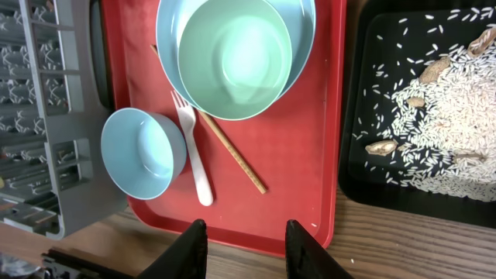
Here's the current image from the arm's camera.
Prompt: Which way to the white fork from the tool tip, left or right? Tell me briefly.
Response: For the white fork, it's left.

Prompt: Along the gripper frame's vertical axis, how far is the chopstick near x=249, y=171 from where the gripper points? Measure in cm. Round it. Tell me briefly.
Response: Shift 9 centimeters down.

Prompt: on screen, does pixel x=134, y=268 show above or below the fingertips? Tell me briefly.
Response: Pixel x=134, y=268 appears below the fingertips in the photo.

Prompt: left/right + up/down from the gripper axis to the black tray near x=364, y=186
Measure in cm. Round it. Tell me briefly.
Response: Move 12 centimeters to the right and 8 centimeters down.

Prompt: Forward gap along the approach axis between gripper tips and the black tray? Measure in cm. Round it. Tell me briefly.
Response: Approx. 15 centimeters.

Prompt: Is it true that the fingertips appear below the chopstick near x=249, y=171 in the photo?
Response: Yes.

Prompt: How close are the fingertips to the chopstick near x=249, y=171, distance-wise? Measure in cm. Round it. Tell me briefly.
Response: Around 22 centimeters, I'd say.

